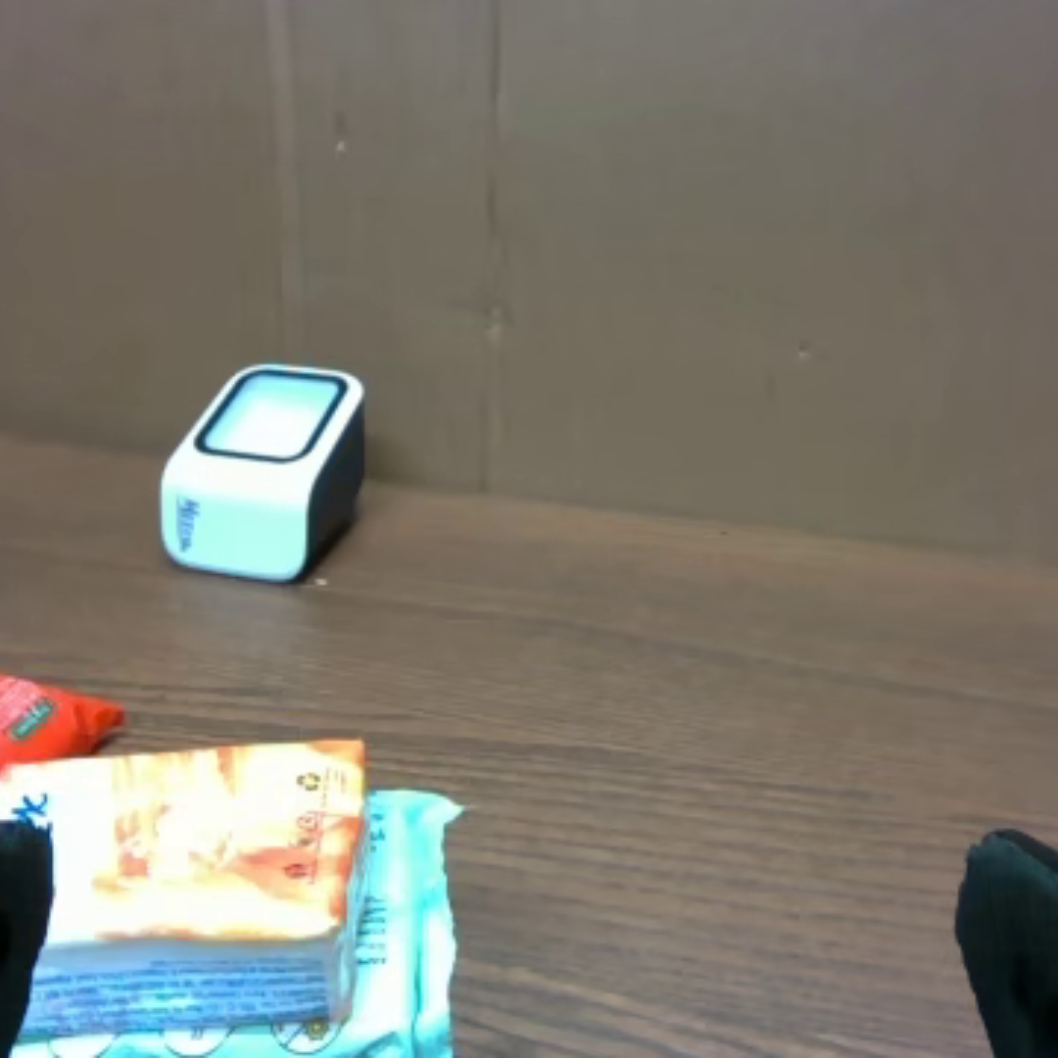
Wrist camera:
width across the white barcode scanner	11.5cm.
